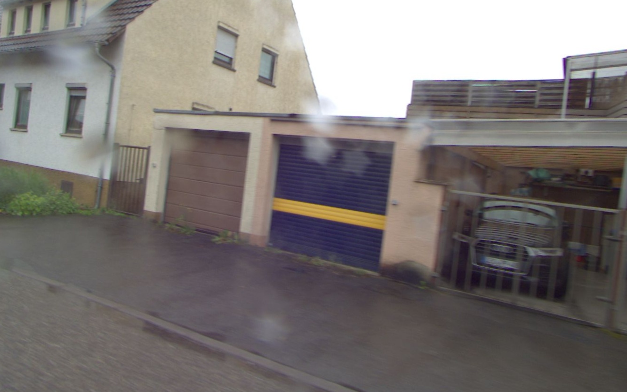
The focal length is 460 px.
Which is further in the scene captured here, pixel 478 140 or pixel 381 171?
pixel 381 171

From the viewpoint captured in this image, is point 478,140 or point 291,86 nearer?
point 478,140

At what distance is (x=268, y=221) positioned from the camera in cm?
916

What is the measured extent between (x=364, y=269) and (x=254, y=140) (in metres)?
3.20

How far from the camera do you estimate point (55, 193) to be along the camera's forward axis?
35.3 feet

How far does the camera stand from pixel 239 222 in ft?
31.7

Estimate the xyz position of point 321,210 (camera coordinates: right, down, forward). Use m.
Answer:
(0.14, 0.25, 8.76)

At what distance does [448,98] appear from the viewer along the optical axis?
14.7 m

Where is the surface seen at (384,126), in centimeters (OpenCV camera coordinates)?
(117, -112, 781)

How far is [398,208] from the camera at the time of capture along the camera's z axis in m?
7.72

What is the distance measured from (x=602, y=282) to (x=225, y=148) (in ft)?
27.9

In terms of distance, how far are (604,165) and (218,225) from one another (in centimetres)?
910

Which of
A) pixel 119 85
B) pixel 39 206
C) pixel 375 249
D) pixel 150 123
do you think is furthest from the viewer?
pixel 150 123

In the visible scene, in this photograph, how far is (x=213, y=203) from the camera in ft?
32.9

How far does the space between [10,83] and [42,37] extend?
2.40 m

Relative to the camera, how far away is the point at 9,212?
938cm

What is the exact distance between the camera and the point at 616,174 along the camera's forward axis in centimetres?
1274

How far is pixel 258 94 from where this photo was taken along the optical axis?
631 inches

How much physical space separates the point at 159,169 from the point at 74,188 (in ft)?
11.2

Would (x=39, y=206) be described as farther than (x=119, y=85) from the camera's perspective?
No

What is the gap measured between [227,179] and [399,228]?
3.98 m

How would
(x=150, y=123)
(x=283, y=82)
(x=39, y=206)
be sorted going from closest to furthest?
(x=39, y=206), (x=150, y=123), (x=283, y=82)

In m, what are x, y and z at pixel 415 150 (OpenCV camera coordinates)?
(1.63, -0.70, 7.63)
